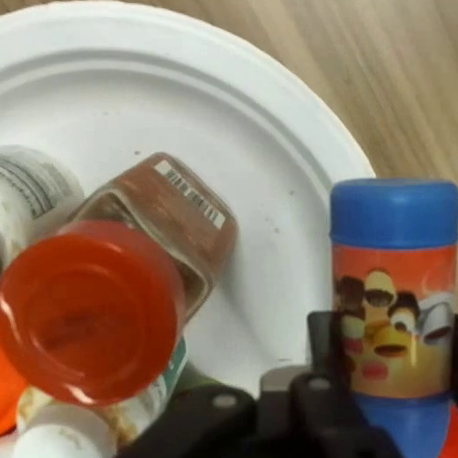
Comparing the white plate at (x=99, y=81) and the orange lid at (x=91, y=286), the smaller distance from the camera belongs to the orange lid.
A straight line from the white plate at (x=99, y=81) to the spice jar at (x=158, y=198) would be 0.068 m long.
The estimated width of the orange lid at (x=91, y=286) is 0.044 m.
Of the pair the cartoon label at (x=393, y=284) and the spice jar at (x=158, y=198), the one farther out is the spice jar.
